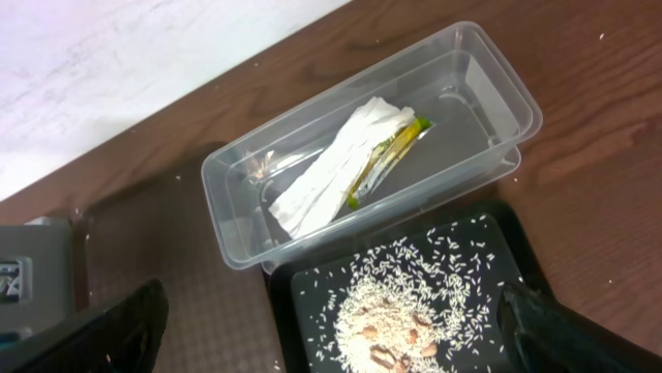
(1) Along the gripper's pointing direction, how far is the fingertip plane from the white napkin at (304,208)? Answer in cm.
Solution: 28.7 centimetres
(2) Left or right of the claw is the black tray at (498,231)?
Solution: Right
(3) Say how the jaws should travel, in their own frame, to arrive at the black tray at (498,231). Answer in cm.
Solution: 18.0 centimetres right / 12.2 centimetres down / 23.3 centimetres forward
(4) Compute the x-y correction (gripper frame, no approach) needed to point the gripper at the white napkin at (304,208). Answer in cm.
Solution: 3.0 centimetres left / 12.4 centimetres down
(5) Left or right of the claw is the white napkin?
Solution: Left
